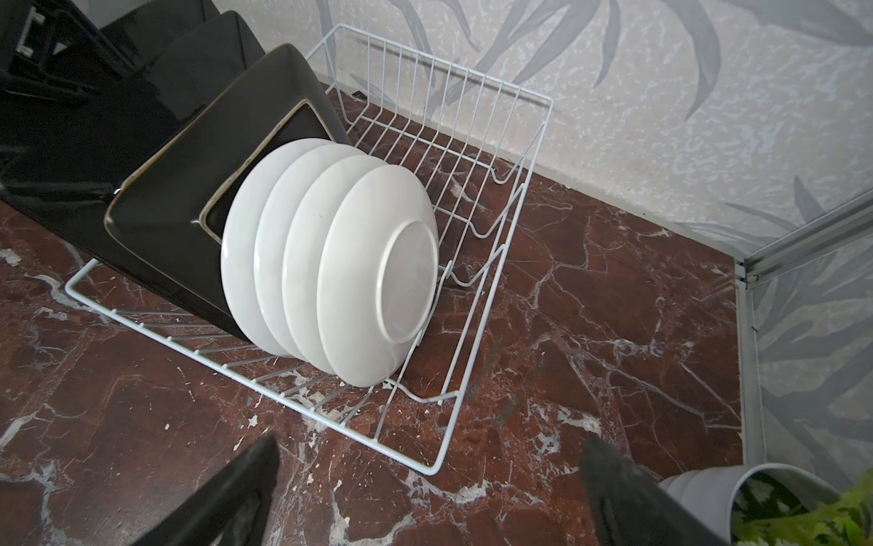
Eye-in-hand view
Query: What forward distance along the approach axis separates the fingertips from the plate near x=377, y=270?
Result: Estimated 162 mm.
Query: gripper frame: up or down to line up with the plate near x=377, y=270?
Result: Shift down.
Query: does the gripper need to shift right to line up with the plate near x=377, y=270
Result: No.
